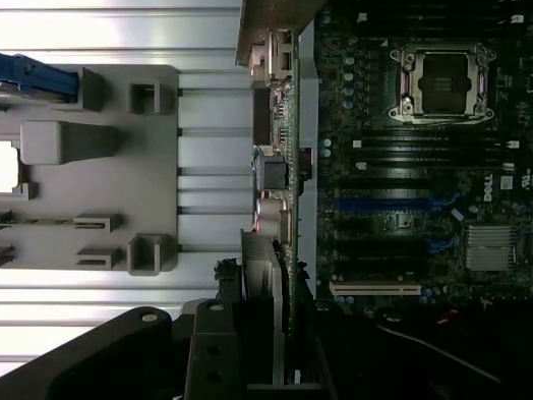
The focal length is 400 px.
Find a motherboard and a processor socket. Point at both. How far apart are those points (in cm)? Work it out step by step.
Motherboard: pixel (441, 162), depth ≈ 38.5 cm
Processor socket: pixel (445, 77), depth ≈ 37.9 cm
Difference across the image ≈ 8.0 cm
Depth difference = 38.5 − 37.9 = 0.6 cm
Distance = √(difference across the image² + depth difference²) = √(8.0² + 0.6²) = 8.0 cm
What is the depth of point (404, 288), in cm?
38.3
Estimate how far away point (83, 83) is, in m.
0.359
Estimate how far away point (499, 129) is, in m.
0.385
